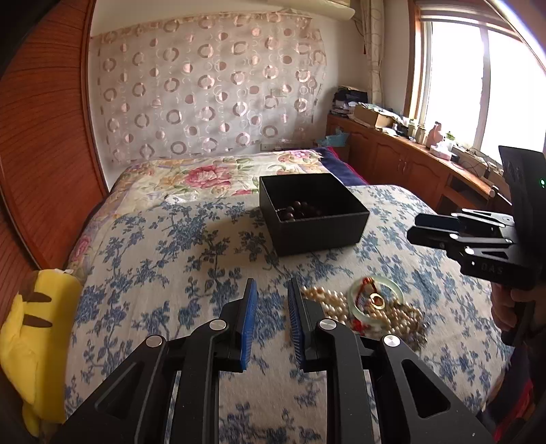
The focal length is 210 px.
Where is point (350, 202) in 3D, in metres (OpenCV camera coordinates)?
(0.118, -0.046, 0.302)

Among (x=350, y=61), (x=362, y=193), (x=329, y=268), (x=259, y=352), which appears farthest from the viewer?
(x=350, y=61)

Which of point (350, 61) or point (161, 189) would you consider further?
point (350, 61)

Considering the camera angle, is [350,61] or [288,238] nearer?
[288,238]

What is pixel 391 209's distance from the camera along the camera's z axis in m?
0.383

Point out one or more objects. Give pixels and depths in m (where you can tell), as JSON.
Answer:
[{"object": "black open box", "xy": [314, 212]}, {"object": "yellow plush toy", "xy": [34, 335]}, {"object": "pale green bangle", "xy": [351, 297]}, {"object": "floral quilt", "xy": [212, 174], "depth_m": 1.133}]

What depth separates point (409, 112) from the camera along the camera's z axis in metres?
1.424

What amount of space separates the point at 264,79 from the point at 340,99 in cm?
83.0

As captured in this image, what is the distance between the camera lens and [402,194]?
44.4cm

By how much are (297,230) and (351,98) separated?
2165 millimetres

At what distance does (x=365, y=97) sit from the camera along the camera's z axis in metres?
1.719

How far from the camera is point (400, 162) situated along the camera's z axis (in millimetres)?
1319

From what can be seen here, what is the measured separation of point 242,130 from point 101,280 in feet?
6.611

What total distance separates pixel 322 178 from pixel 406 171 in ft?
4.428

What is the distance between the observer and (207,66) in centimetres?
139.9

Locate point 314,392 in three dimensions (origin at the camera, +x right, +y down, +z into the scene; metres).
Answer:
(0.036, 0.140, 0.142)

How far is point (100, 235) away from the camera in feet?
1.879

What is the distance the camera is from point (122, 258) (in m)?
0.251
